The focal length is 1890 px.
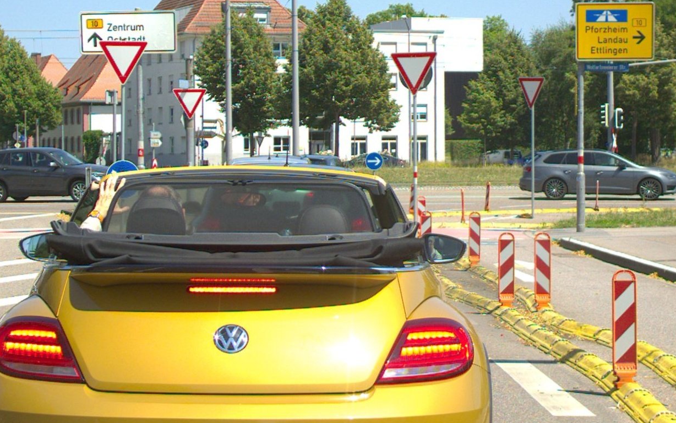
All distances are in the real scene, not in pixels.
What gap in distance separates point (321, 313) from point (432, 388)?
44cm

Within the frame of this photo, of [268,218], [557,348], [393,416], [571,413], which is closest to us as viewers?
[393,416]

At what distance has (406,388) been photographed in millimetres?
6012

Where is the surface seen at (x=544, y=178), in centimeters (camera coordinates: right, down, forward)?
(584, -93, 5350)

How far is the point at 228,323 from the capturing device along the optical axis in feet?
19.9

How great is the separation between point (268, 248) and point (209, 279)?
1130mm

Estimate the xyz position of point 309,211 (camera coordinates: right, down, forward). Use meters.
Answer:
(-0.11, 0.00, 7.29)

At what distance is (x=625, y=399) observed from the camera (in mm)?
11701

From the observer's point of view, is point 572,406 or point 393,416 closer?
point 393,416

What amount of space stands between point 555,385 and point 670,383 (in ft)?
2.77

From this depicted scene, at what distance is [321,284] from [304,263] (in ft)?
0.64

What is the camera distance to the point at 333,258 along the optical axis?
20.7 feet

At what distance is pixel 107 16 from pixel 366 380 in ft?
99.7

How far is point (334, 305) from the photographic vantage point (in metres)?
6.15

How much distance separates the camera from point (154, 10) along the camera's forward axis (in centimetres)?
3602

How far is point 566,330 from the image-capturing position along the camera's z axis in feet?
53.9

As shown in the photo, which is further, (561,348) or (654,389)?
(561,348)

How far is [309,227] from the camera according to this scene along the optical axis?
7.34m

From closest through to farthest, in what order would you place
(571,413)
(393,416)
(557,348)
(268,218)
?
(393,416) < (268,218) < (571,413) < (557,348)

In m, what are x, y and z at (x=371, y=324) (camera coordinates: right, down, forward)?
(0.11, 0.37, 6.19)

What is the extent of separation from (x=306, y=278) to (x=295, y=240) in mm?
1058

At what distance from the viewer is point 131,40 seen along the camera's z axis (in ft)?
118
